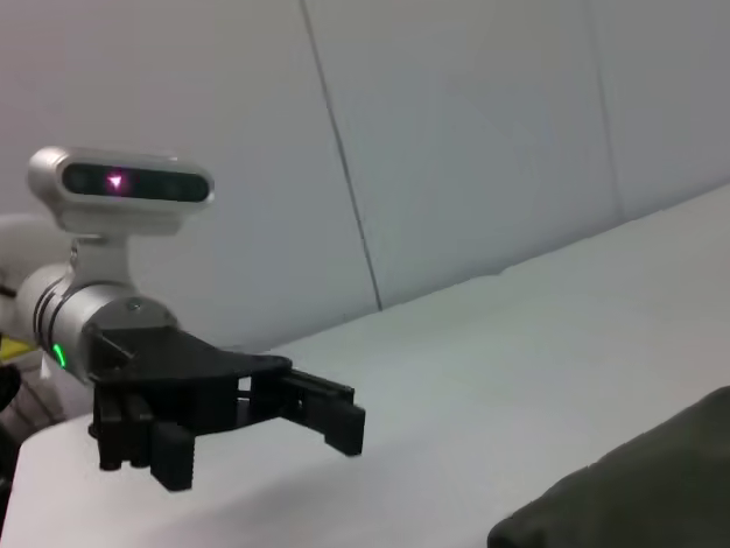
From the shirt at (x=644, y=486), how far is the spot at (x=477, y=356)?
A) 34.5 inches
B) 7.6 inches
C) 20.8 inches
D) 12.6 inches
D

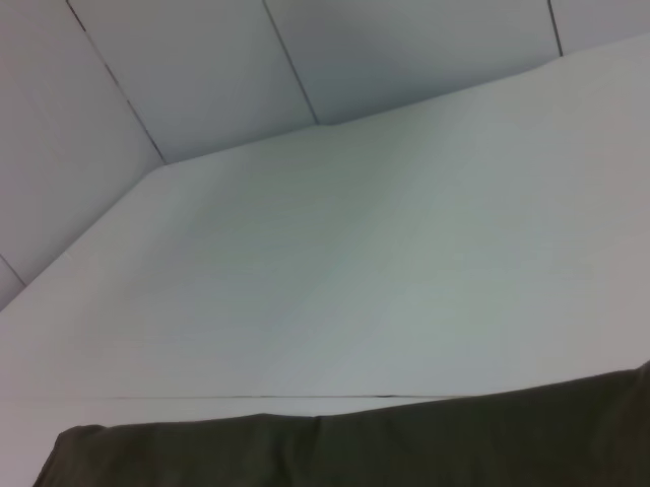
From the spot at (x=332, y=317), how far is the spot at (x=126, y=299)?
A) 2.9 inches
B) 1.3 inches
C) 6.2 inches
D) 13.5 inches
D

